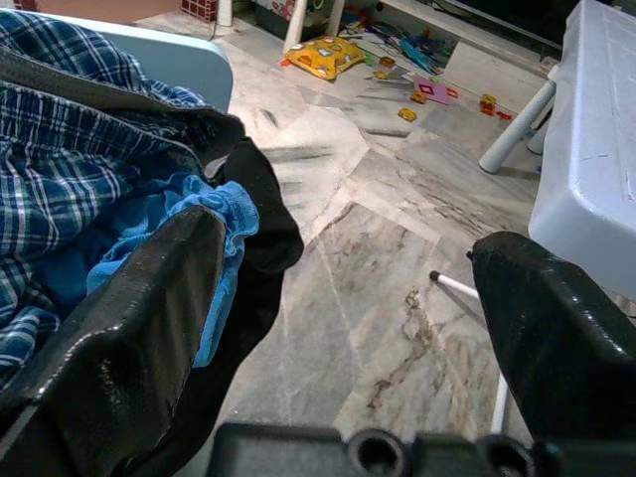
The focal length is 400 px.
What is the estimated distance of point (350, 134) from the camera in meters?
1.489

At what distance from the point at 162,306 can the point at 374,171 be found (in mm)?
1351

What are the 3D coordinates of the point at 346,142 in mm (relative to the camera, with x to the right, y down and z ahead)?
(101, -337, 1450)

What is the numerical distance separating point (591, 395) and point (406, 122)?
168.5 centimetres

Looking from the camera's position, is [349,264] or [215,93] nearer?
[215,93]

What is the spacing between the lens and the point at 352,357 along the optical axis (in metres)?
0.913

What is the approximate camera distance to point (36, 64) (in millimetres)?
216

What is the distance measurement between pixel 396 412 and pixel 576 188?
0.740 m

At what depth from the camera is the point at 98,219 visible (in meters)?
0.234

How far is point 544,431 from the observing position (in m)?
0.073

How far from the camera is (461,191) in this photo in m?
1.431

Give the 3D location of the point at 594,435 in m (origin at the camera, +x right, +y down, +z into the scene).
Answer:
(0.042, 0.030, 0.062)

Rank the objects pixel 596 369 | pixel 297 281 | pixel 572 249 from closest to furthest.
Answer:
pixel 596 369, pixel 572 249, pixel 297 281

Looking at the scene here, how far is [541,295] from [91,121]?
0.247 meters

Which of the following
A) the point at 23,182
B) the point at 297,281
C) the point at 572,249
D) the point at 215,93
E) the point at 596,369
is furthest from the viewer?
the point at 297,281

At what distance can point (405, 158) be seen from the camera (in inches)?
58.20

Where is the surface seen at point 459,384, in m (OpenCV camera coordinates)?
(0.328, 0.343, 0.934)

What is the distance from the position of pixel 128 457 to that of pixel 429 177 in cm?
145.6

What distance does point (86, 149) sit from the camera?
0.238m

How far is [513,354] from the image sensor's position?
0.083m

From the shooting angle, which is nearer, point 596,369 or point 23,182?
point 596,369

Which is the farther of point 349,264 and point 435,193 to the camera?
point 435,193
